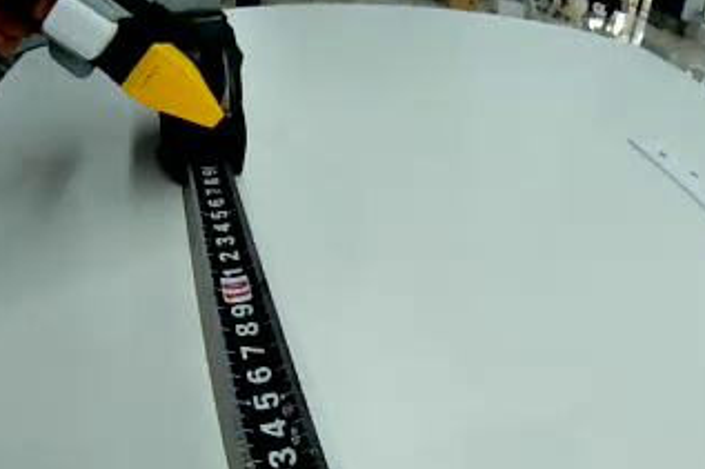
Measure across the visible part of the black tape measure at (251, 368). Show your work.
Physical size ≈ 2.6 cm
Opposite edges: (214, 381), (288, 356)
Size in pixels = √((288 - 214)² + (381 - 356)²) = 78 px
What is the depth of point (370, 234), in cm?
21.6
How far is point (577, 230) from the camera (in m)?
0.225
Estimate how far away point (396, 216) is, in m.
0.226
